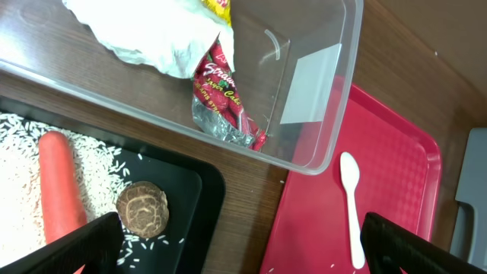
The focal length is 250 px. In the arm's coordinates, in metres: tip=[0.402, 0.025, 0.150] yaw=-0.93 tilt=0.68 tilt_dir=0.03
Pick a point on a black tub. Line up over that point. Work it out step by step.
Black tub: at (191, 191)
Spot straight below the gripper: (173, 184)
Offset right in the picture: about 0.018 m
Offset up in the picture: about -0.007 m
Picture right, in the arm's axes = (cos(yaw), sin(yaw)) = (cos(-0.93), sin(-0.93)) = (0.598, -0.802)
Picture up, in the arm's axes = (-sin(yaw), cos(yaw)) = (0.802, 0.598)
Move = offset right * picture right + offset up * picture up = 0.018 * (0.598, -0.802) + (-0.007) * (0.802, 0.598) = (0.005, -0.019) m
Target = tip + move = (0.402, 0.025) + (0.005, -0.019) = (0.407, 0.006) m
Distance to move = sqrt(0.005^2 + (-0.019)^2) = 0.01965 m
Lined up before moving (within 0.02 m)? 0.01965 < 0.02, so yes
